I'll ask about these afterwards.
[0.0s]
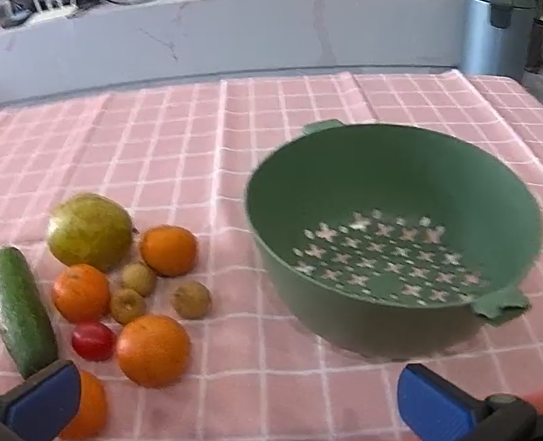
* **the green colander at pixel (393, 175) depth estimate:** 0.393 meters.
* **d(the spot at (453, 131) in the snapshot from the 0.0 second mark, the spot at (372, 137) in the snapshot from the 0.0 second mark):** 0.210 meters.
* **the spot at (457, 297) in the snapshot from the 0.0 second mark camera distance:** 0.339 meters.
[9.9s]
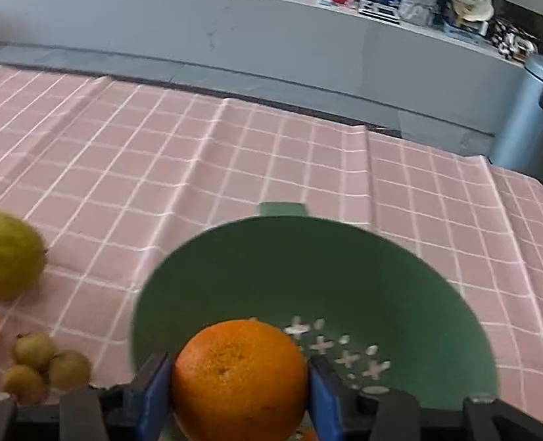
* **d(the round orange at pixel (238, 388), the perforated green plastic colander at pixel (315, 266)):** 0.207 meters.
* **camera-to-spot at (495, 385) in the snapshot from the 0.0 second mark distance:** 0.278 meters.
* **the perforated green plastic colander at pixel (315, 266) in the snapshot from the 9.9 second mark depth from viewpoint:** 0.324 meters.
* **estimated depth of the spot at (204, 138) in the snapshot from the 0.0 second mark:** 0.547 meters.
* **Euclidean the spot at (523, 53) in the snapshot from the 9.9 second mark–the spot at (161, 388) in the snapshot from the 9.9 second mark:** 1.884 meters.
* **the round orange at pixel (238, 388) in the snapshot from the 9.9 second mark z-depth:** 0.121 meters.
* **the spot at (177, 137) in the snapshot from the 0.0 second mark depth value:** 0.555 meters.
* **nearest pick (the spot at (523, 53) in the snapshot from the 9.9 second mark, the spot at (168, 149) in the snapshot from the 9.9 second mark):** The spot at (168, 149) in the snapshot from the 9.9 second mark.
